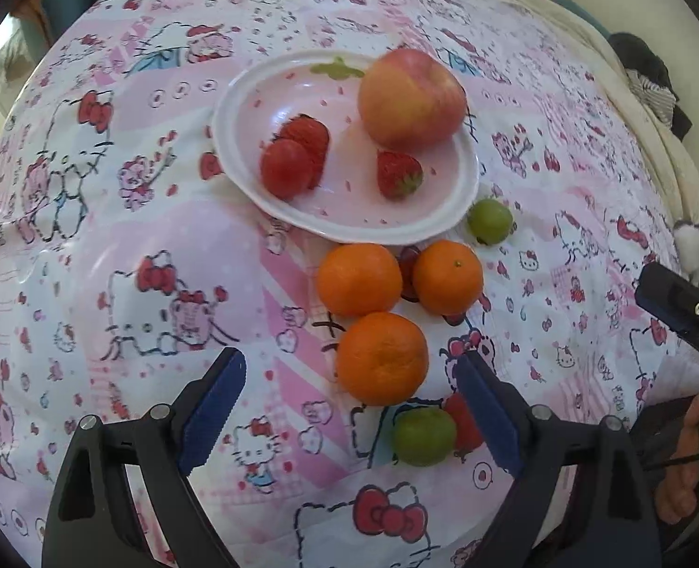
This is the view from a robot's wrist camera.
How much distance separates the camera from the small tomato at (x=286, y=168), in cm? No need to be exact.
14cm.
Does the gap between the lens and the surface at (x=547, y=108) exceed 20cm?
Yes.
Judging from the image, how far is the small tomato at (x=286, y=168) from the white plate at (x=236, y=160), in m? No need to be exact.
~0.04m
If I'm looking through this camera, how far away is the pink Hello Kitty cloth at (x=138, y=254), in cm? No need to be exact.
Somewhere near 12cm.
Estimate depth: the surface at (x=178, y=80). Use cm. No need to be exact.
16cm or so.
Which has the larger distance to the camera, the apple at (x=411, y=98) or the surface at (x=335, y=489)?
The apple at (x=411, y=98) sits farther back.
